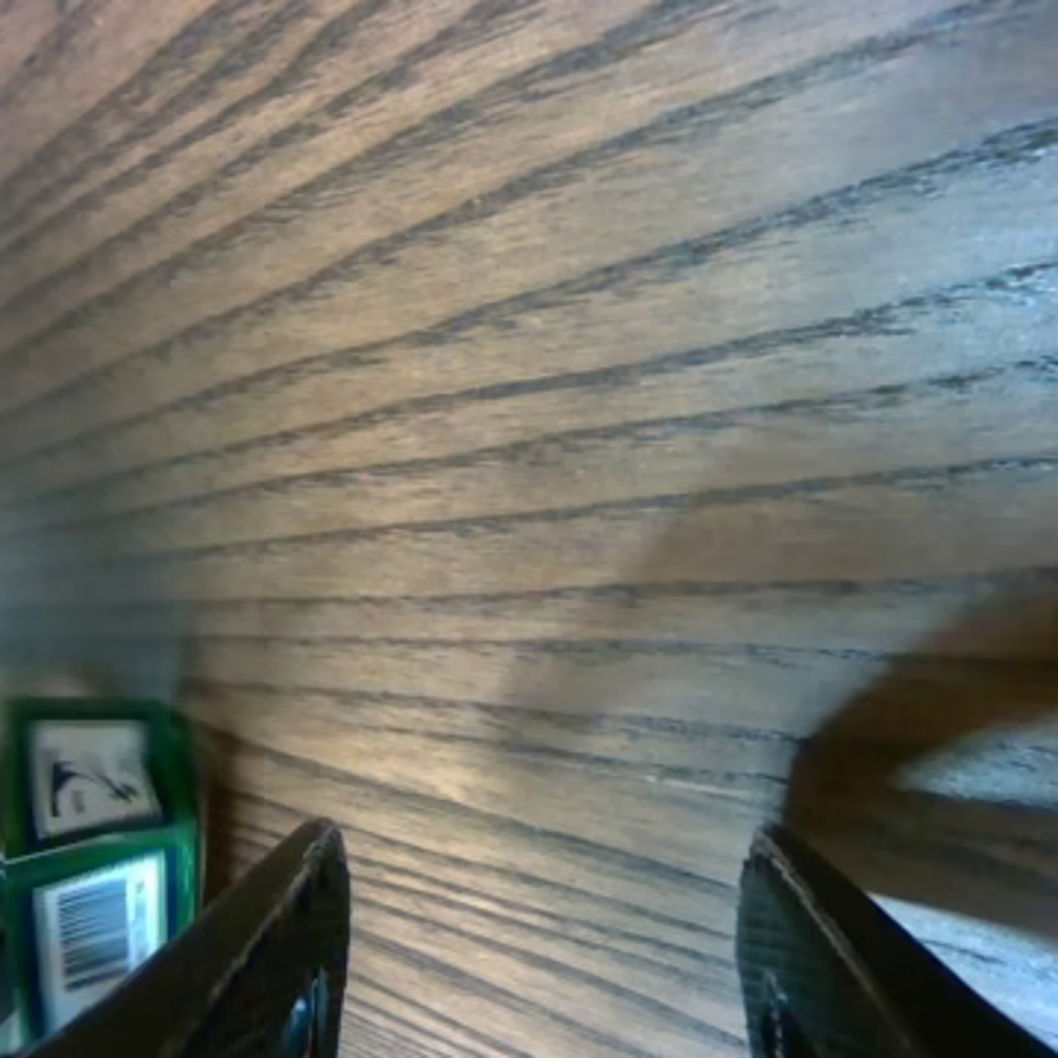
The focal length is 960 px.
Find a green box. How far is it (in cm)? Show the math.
Position in the image: (98, 803)
Endpoints: (1, 869), (201, 869)
Span in pixels = 201 - 1 = 200 px
Physical span ≈ 3.0 cm
Depth = focal length * physical span / span in pixels = 960 * 3.0 / 200 = 14.4 cm
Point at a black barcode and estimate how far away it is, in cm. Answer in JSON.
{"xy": [92, 909], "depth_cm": 14.9}
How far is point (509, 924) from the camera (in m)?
0.130
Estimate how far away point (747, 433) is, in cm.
8.8
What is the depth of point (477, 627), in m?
0.115
